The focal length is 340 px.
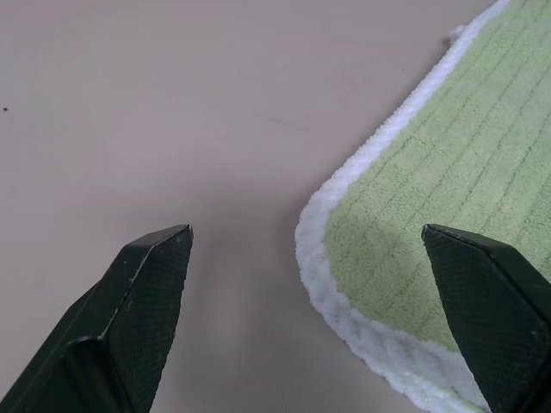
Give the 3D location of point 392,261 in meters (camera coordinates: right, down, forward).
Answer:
(0.046, 0.021, 0.133)

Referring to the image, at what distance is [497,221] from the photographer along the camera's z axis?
144mm

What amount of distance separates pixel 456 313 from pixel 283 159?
116 mm

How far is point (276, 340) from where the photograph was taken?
127mm

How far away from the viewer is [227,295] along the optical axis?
138 millimetres

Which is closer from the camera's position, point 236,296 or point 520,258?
point 520,258

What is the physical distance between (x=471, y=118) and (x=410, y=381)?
13.2 cm

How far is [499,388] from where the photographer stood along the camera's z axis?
0.221ft

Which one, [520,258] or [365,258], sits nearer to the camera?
[520,258]

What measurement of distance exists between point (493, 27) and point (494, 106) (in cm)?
7.0

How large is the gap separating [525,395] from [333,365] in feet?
0.23

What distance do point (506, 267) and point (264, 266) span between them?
93 millimetres

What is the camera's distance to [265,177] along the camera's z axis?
0.568 feet

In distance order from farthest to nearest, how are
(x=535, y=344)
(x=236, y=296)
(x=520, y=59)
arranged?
(x=520, y=59), (x=236, y=296), (x=535, y=344)

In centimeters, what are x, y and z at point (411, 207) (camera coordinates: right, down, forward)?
(5.9, 0.0, 14.6)

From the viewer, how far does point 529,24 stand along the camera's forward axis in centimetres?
20.8

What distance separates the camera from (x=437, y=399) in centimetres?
11.0

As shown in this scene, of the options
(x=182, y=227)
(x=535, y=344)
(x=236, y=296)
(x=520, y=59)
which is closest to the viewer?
(x=535, y=344)

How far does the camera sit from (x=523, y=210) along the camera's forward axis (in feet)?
0.47

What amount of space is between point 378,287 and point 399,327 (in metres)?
0.02

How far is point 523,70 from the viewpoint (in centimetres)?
18.9

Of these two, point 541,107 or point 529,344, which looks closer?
point 529,344

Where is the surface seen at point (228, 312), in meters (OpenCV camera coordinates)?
(-0.019, 0.042, 0.134)
